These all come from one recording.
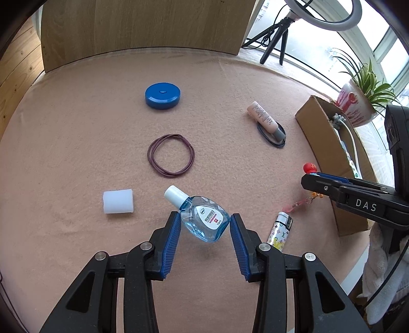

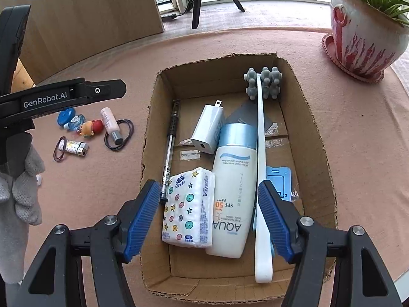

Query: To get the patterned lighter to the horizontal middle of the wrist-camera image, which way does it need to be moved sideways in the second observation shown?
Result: right
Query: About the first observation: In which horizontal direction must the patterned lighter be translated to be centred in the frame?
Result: left
